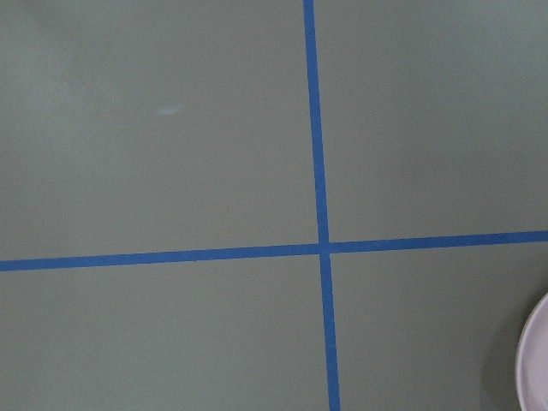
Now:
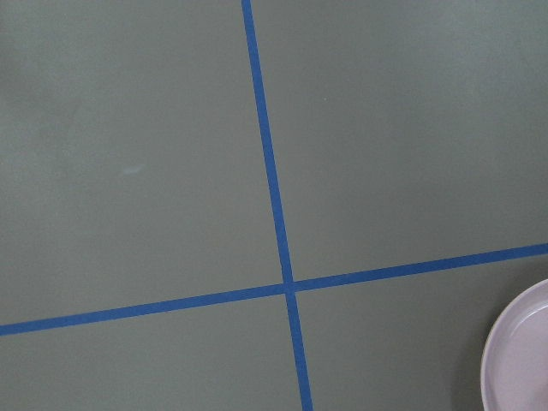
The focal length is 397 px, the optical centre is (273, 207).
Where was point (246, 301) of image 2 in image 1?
[278, 258]
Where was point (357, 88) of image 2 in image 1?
[416, 44]
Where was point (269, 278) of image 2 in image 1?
[304, 237]
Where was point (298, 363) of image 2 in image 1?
[326, 325]
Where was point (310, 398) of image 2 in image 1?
[335, 361]
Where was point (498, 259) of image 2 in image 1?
[546, 239]
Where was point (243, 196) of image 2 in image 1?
[284, 149]
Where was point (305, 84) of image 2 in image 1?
[360, 34]
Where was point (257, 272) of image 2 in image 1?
[292, 230]
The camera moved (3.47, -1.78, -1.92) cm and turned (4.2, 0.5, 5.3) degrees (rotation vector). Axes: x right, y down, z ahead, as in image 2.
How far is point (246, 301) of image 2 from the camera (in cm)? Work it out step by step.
Same point in image 1: (278, 258)
Lens distortion: small
With the camera's turn undone = (278, 258) rotated by (-4.2, -0.5, -5.3) degrees = (281, 287)
Disparity in x = 281 − 246 = 35 px
Pixels from centre = 281 − 273 = 8 px
Depth = (focal length × move right − pixels from centre × move ahead) ÷ disparity = (397 × 3.47 − 8 × (-1.92)) ÷ 35 = (1377.59 − (-15.36)) ÷ 35 = 1392.95 ÷ 35 = 39.8 cm
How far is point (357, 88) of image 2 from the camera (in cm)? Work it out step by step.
Same point in image 1: (416, 44)
Lens distortion: small
With the camera's turn undone = (416, 44) rotated by (-4.2, -0.5, -5.3) degrees = (394, 66)
Disparity in x = 394 − 357 = 37 px
Pixels from centre = 394 − 273 = 121 px
Depth = (focal length × move right − pixels from centre × move ahead) ÷ disparity = (397 × 3.47 − 121 × (-1.92)) ÷ 37 = (1377.59 − (-232.32)) ÷ 37 = 1609.91 ÷ 37 = 43.5 cm
